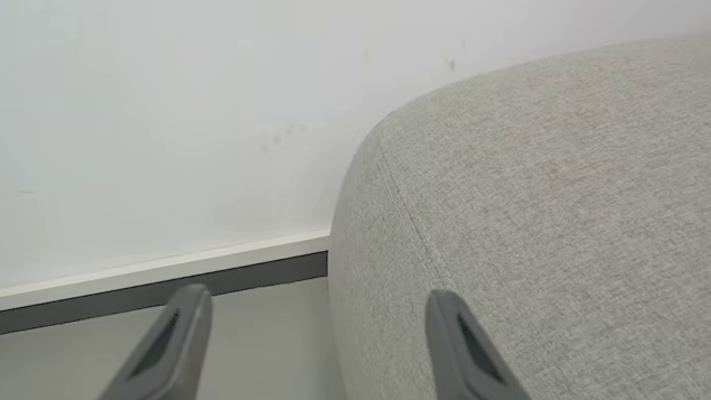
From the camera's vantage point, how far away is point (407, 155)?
1.008ft

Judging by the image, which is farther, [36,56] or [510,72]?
[36,56]

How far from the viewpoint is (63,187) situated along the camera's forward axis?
0.58 metres

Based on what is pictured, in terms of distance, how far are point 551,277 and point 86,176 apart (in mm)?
529

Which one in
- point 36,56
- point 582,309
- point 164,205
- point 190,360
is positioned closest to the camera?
point 190,360

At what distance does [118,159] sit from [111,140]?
0.02 metres

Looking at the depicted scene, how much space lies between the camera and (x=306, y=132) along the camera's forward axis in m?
0.60

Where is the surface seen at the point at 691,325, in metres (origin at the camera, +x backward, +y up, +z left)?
(-0.166, -0.038, -0.102)

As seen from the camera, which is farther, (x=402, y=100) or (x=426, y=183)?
(x=402, y=100)

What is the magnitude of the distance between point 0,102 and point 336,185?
354 millimetres

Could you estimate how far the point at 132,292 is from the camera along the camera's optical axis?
661 millimetres

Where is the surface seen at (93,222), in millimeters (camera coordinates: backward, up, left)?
(-610, -25, 301)

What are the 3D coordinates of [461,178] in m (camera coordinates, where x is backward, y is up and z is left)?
(-0.264, 0.010, -0.049)

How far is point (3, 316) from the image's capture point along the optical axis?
0.65 metres

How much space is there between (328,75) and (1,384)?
520 millimetres

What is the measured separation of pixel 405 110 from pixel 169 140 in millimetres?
317

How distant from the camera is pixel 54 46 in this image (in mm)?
511

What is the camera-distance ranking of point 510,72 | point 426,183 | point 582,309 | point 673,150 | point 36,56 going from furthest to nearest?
point 36,56 > point 510,72 > point 426,183 > point 673,150 > point 582,309

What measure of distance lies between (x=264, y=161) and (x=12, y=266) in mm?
329

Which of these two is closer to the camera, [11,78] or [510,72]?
[510,72]

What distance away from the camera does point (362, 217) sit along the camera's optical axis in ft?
1.01

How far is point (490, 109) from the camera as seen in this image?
30.6 cm

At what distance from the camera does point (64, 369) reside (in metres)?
0.61
